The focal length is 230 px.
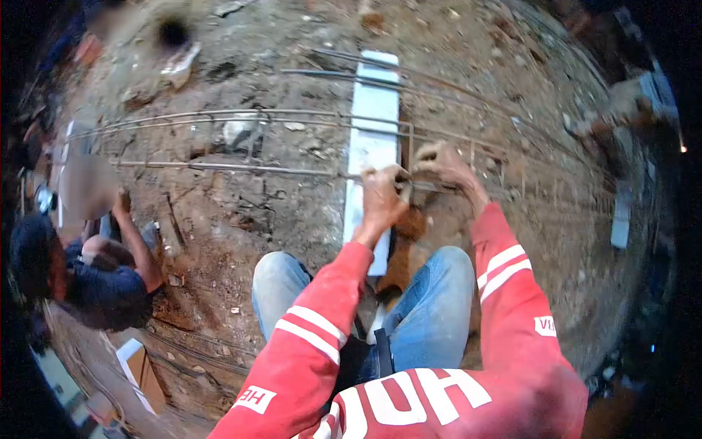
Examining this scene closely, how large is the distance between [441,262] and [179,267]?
3.176 feet

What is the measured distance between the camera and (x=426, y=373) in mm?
230

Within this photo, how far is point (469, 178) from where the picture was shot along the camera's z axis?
384 millimetres

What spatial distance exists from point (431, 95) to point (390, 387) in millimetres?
877

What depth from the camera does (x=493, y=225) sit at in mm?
340

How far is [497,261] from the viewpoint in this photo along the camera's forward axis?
313mm

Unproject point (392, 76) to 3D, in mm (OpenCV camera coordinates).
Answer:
(125, -363, 525)

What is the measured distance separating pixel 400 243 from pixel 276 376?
635mm

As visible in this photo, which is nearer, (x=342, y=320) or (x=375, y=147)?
(x=342, y=320)

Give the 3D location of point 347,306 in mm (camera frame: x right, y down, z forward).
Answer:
(1, 147, 321)

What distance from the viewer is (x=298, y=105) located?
71.7 cm

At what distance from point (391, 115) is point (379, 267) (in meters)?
0.379

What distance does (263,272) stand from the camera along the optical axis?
16.71 inches

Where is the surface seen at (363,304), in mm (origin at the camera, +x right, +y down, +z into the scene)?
(64, 362, 812)

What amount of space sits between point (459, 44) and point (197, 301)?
65.08 inches

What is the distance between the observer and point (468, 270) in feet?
1.518

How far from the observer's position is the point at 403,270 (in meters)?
0.787

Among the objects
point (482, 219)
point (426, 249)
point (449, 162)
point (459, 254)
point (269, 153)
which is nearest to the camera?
point (482, 219)

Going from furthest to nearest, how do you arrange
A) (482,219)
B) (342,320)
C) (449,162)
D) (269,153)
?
1. (269,153)
2. (449,162)
3. (482,219)
4. (342,320)

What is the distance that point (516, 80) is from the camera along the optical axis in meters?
0.756

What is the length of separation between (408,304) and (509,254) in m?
0.329

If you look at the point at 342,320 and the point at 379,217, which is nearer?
the point at 342,320

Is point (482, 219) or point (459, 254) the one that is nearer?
point (482, 219)
